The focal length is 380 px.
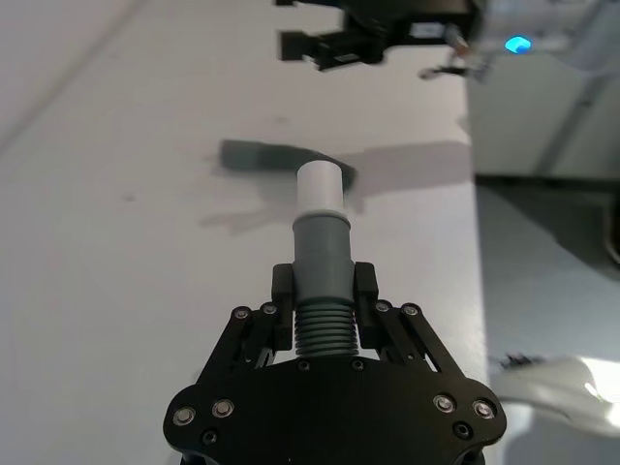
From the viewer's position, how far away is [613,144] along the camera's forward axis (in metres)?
1.062

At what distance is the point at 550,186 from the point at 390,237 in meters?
1.230

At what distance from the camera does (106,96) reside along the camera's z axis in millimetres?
440

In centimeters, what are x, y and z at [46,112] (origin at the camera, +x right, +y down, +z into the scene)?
(-28.7, -13.2, 41.2)

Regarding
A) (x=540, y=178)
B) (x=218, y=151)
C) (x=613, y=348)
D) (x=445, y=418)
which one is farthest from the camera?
(x=540, y=178)

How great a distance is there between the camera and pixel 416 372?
11.3cm

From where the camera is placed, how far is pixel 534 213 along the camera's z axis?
47.56 inches

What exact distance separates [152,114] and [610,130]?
116.9 cm

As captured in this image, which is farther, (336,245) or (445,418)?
(336,245)

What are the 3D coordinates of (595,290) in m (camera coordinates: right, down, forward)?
(0.795, 0.156, 1.048)

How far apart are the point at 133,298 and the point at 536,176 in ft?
4.193

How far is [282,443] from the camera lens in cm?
9.2

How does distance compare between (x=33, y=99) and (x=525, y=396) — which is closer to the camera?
(x=33, y=99)

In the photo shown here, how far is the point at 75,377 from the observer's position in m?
0.237

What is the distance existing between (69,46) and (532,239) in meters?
1.214

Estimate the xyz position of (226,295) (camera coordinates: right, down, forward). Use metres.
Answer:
(-0.062, 0.046, 0.283)

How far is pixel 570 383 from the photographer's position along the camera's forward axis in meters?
0.633

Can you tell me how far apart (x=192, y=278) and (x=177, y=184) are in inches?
4.19

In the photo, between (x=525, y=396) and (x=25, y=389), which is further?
(x=525, y=396)

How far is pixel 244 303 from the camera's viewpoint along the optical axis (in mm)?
280

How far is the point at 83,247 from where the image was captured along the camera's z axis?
30.0 cm

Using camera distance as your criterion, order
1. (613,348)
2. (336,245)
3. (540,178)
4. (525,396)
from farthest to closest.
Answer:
(540,178) > (613,348) > (525,396) > (336,245)

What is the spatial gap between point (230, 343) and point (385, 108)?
0.345 meters
